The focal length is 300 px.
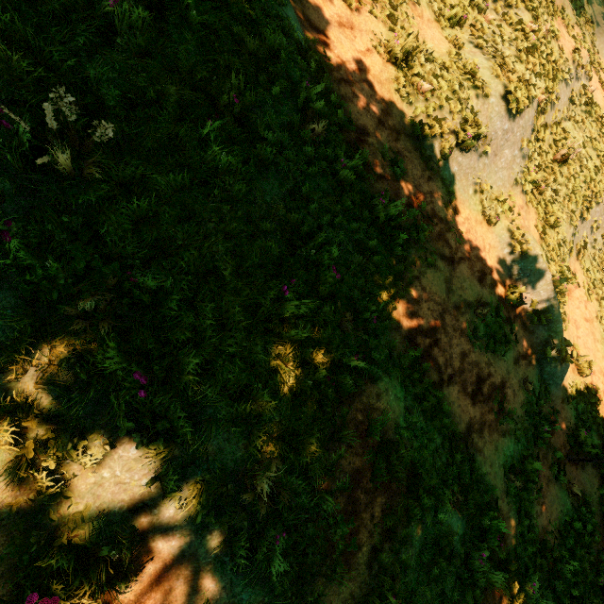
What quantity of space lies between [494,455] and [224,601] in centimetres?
614

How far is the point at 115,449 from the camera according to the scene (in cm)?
272

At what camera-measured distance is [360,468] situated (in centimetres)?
368

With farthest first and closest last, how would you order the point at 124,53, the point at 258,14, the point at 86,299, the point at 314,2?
the point at 314,2, the point at 258,14, the point at 124,53, the point at 86,299

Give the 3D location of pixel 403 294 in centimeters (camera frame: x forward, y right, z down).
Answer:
(569, 191, -13)

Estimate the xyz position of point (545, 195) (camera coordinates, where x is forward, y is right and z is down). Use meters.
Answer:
(11.02, 8.90, -3.88)

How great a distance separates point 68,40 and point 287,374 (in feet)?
11.7

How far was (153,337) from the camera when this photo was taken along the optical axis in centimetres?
268

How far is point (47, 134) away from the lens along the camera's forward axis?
7.97 ft

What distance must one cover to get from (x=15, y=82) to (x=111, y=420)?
2759mm

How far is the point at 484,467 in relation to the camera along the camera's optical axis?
20.2 feet

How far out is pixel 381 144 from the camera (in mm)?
6426

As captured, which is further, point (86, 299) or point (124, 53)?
point (124, 53)

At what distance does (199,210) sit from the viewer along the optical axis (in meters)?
2.93

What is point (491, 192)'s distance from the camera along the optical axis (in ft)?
29.5

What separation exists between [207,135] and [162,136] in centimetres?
44

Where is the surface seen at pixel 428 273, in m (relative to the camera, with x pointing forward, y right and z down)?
(6.47, 2.72, -0.62)

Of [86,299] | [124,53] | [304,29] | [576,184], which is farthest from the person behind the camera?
[576,184]

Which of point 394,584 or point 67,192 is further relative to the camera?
point 394,584

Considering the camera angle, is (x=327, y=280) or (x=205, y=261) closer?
(x=205, y=261)

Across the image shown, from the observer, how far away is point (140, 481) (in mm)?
2795

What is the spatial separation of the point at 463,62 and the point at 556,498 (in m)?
11.9

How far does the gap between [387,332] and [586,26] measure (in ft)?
76.9
